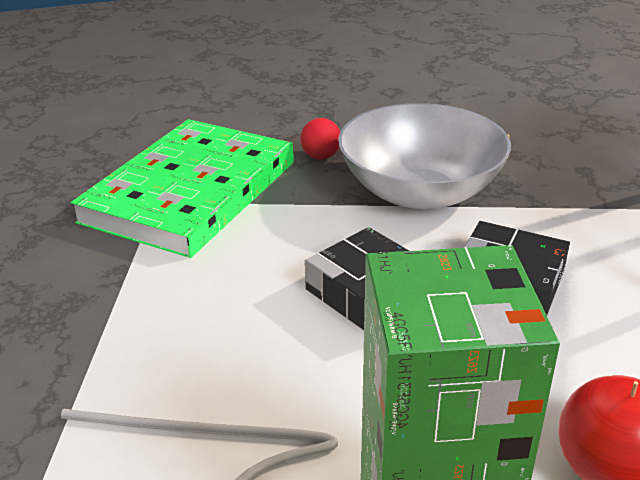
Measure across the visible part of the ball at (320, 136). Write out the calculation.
Physical size ≈ 4.2 cm
Edges: (320, 118), (320, 159)
Size in the image = 159 - 118 = 41 px
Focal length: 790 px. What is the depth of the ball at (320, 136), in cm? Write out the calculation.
Depth = focal length × physical size / size in the image = 790 × 4.2 / 41 = 80.9 cm
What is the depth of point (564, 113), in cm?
91.5
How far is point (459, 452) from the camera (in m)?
0.347
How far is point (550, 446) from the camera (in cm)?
51.3
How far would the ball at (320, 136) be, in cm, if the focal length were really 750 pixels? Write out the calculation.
Depth = focal length × physical size / size in the image = 750 × 4.2 / 41 = 76.8 cm
